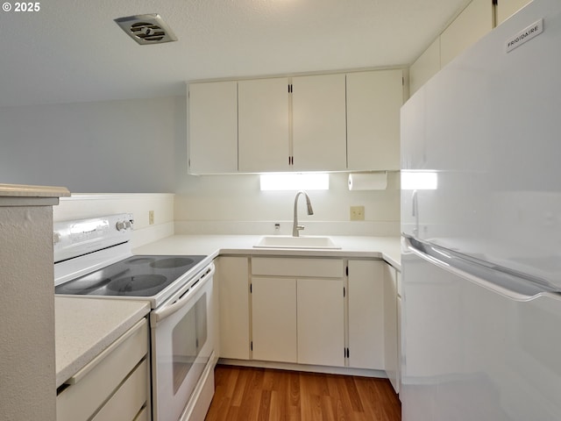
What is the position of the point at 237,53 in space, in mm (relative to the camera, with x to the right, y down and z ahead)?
(-288, -1037, 1610)

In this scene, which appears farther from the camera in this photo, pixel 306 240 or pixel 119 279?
pixel 306 240

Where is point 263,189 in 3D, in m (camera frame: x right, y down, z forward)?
(-0.15, -0.19, 2.18)

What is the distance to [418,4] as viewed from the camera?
122cm

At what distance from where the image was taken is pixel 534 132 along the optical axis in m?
0.43

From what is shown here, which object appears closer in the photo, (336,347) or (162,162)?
(336,347)

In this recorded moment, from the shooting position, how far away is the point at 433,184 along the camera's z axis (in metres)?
0.74

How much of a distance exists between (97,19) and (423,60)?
76.2 inches

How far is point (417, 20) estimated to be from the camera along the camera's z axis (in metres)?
1.33

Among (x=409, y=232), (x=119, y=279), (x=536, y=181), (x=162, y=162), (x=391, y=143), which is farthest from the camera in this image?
(x=162, y=162)

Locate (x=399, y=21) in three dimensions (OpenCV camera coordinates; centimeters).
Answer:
(65, -104, 134)

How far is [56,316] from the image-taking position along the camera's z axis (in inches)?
28.6

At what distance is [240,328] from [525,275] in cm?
158

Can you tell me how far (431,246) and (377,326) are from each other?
1021mm

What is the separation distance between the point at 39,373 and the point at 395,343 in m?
1.53

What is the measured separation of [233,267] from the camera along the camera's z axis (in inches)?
66.0

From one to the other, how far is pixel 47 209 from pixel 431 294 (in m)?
0.98

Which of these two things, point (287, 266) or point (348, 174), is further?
point (348, 174)

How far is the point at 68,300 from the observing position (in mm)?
853

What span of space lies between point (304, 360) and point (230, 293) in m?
0.67

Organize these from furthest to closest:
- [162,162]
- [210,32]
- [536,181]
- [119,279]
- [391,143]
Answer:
1. [162,162]
2. [391,143]
3. [210,32]
4. [119,279]
5. [536,181]

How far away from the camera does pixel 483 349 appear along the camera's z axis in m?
0.55

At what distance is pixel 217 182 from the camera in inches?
88.8
